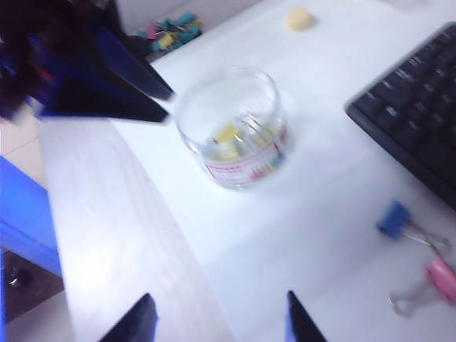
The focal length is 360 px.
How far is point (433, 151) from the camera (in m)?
0.292
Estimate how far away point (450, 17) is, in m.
0.412
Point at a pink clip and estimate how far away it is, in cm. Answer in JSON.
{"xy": [441, 274], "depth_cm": 25.1}
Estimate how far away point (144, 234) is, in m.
0.412
